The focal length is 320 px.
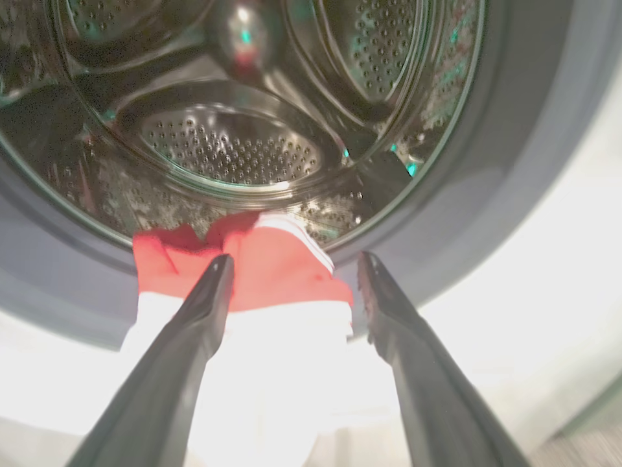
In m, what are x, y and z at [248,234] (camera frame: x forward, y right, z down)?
(0.216, -0.043, 0.001)

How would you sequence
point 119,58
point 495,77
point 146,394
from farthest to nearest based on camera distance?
point 119,58, point 495,77, point 146,394

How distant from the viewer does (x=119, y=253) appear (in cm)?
23.9

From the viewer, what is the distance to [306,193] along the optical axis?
1.824 ft

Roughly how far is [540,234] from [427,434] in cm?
16.7

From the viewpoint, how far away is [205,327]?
0.081 m

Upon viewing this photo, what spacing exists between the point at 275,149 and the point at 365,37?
203 millimetres

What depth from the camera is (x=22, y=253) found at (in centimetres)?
17.6

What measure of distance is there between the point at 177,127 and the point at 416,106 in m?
0.353

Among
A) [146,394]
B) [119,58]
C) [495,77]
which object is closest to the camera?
[146,394]

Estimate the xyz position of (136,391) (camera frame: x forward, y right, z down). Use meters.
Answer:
(0.063, -0.035, 0.032)

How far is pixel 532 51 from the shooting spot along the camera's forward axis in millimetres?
132

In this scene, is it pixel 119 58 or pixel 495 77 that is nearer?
pixel 495 77

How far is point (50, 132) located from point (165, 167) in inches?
6.76

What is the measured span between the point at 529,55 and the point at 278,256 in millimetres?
165

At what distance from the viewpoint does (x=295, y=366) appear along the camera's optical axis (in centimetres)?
18.2

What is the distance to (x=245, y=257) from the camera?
0.205 metres

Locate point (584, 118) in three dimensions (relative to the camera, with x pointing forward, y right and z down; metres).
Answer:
(0.137, 0.121, -0.051)

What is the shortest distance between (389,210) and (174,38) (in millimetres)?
362

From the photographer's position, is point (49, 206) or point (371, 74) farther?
point (371, 74)

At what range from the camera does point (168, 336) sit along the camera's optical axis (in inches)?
2.96

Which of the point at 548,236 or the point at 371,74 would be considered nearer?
the point at 548,236

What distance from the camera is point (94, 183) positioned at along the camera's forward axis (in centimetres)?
39.9
